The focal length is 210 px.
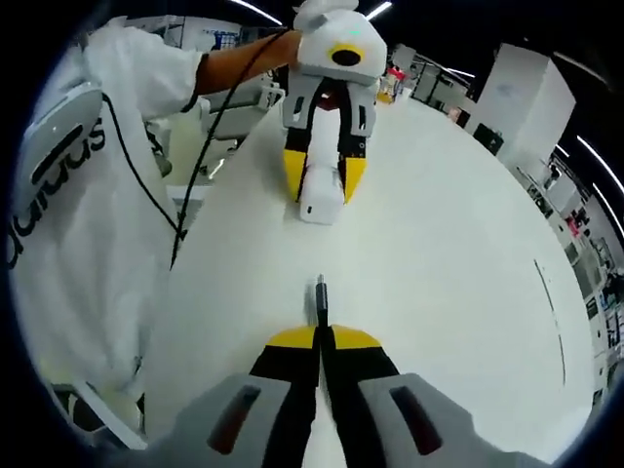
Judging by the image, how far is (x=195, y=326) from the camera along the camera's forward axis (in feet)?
0.368

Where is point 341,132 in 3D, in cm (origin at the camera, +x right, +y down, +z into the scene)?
(1.9, -10.6, 18.6)

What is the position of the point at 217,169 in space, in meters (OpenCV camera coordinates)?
(-0.755, -0.494, 1.282)

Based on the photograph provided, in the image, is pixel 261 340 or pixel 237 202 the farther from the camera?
pixel 237 202

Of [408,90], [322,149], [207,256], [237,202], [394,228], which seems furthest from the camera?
[408,90]

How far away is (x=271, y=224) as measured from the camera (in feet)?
0.597

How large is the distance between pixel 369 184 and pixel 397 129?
0.357 meters

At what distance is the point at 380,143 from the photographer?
1.217ft

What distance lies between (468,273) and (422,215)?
9.4cm

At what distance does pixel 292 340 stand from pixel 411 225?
18.9 centimetres

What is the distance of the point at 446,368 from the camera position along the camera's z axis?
0.404 ft

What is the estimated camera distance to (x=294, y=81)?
15.2 cm

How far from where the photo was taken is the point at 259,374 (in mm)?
63

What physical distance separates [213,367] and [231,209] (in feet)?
0.461

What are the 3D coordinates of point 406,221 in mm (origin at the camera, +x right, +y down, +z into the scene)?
(96, -19, 226)

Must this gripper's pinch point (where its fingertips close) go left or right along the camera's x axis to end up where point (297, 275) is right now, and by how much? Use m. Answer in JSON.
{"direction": "left", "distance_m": 0.031}

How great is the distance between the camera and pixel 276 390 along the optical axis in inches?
2.06

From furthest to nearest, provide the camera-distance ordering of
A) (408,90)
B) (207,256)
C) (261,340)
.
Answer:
(408,90)
(207,256)
(261,340)

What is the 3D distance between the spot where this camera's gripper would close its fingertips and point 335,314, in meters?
0.015

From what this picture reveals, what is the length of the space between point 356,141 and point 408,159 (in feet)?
0.739

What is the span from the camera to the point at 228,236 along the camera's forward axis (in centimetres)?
16.4

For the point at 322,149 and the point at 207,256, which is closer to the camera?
the point at 207,256

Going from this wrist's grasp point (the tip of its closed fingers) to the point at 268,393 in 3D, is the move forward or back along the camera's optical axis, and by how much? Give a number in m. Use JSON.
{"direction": "back", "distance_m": 0.077}

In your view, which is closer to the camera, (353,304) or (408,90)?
(353,304)

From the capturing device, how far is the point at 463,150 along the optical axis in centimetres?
59.8

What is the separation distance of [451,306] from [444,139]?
0.685 metres

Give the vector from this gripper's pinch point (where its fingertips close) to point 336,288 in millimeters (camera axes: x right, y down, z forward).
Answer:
(-1, -17, 28)
